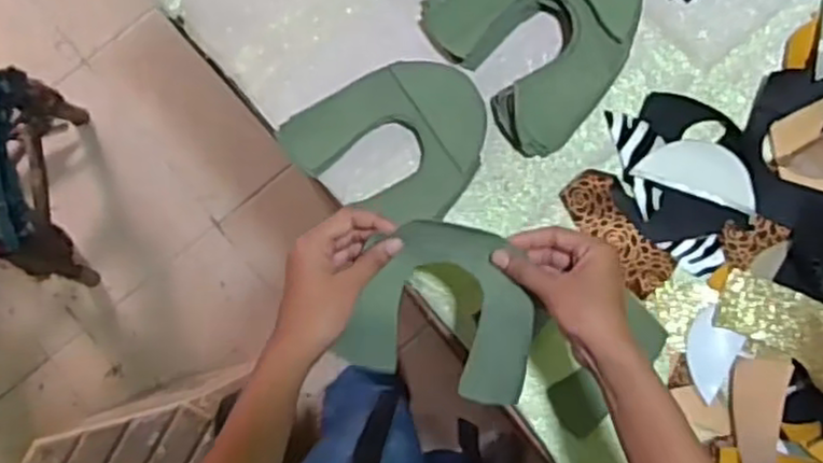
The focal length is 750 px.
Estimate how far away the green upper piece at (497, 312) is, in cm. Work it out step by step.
Edge pixels: (359, 295), (531, 347)
Physical size ≈ 13.6 cm
Apparent size = √((531 - 359)² + (347 - 295)²) = 180 px
Distance = focal length · physical size / apparent size = 750 · 13.6 / 180 = 56.7 cm
